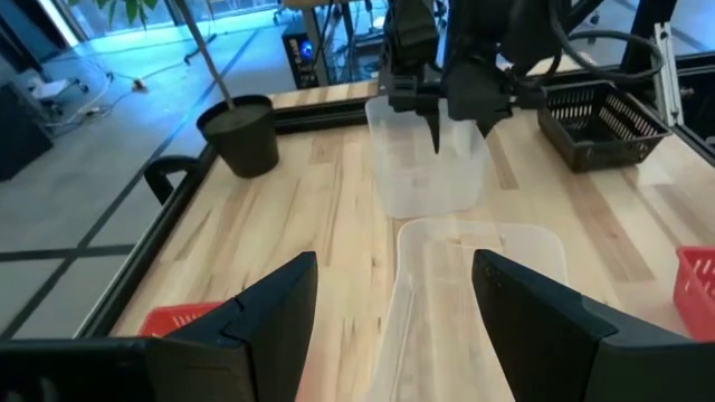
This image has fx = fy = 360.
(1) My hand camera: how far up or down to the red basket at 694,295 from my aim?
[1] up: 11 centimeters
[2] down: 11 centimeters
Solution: 2
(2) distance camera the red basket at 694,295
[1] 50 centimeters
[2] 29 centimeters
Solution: 2
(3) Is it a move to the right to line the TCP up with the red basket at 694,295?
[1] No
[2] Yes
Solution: 2
